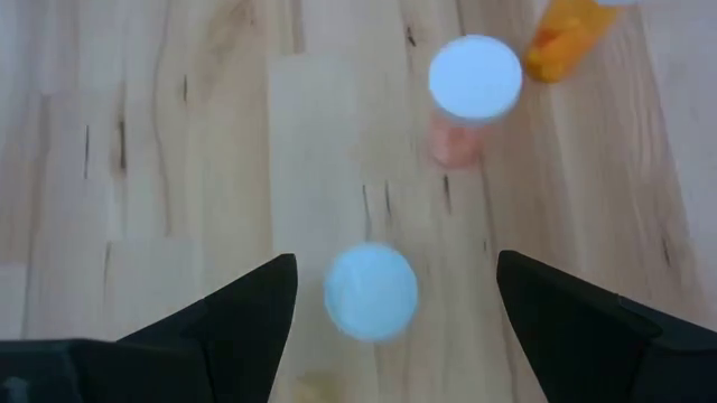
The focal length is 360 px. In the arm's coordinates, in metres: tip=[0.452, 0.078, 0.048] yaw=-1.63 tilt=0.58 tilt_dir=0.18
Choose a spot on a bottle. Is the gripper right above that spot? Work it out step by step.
Bottle: pixel (576, 21)
Where the gripper would land: (395, 268)
Error right in the picture ≈ 0.065 m
Error up in the picture ≈ 0.084 m
Picture right, in the arm's axes = (cos(yaw), sin(yaw)) = (cos(-1.63), sin(-1.63)) = (-0.059, -0.998)
Picture up, in the arm's axes = (-sin(yaw), cos(yaw)) = (0.998, -0.059)
Move = error right × picture right + error up × picture up = 0.065 × (-0.059, -0.998) + 0.084 × (0.998, -0.059) = (0.080, -0.070) m
Goal = tip + move = (0.452, 0.078) + (0.080, -0.070) = (0.532, 0.008) m
Distance to move = √(0.080² + (-0.070)²) = 0.106 m
Lined up (within 0.02 m)? 0.106 ≥ 0.02, so no
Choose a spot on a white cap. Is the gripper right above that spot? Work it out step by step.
White cap: pixel (476, 72)
Where the gripper would land: (395, 268)
Error right in the picture ≈ 0.026 m
Error up in the picture ≈ 0.054 m
Picture right, in the arm's axes = (cos(yaw), sin(yaw)) = (cos(-1.63), sin(-1.63)) = (-0.059, -0.998)
Picture up, in the arm's axes = (-sin(yaw), cos(yaw)) = (0.998, -0.059)
Move = error right × picture right + error up × picture up = 0.026 × (-0.059, -0.998) + 0.054 × (0.998, -0.059) = (0.052, -0.029) m
Goal = tip + move = (0.452, 0.078) + (0.052, -0.029) = (0.504, 0.049) m
Distance to move = √(0.052² + (-0.029)²) = 0.060 m
Lined up (within 0.02 m)? 0.060 ≥ 0.02, so no
